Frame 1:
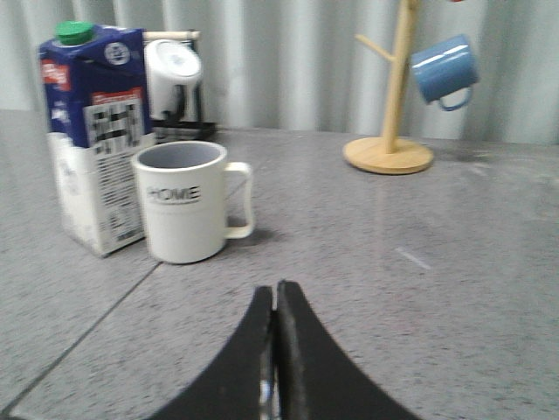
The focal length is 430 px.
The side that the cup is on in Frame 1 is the left.
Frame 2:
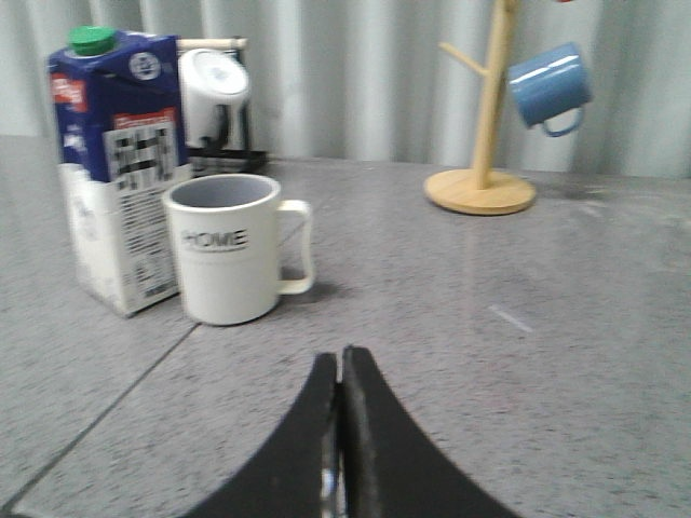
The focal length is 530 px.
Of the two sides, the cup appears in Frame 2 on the left.
